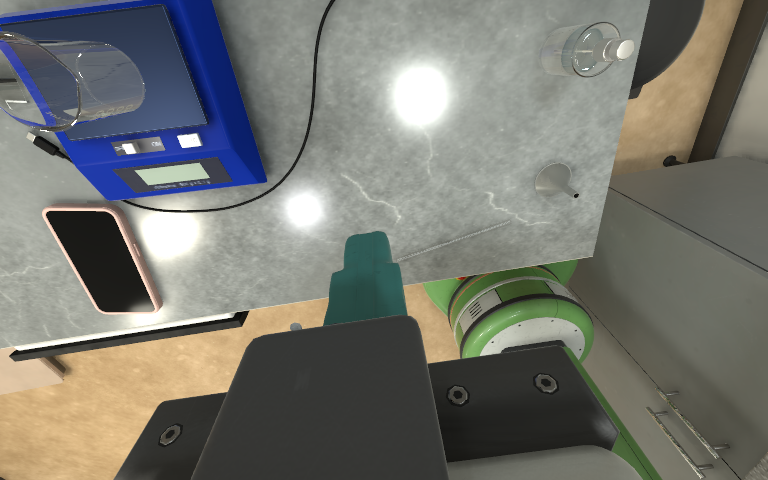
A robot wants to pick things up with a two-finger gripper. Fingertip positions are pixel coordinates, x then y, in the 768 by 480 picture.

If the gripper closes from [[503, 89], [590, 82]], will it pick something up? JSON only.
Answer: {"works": false, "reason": "slips"}

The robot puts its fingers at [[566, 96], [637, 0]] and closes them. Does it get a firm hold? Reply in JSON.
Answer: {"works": true}

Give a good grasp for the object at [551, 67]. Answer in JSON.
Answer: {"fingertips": [[584, 89], [606, 8]]}

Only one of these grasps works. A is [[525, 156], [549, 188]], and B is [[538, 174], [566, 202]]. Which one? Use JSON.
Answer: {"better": "B", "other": "finger_hits_object"}

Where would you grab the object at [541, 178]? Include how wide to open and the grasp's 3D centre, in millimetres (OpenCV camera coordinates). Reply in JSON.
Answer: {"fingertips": [[555, 161], [561, 206]], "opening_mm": 57, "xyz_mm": [193, -61, 344]}

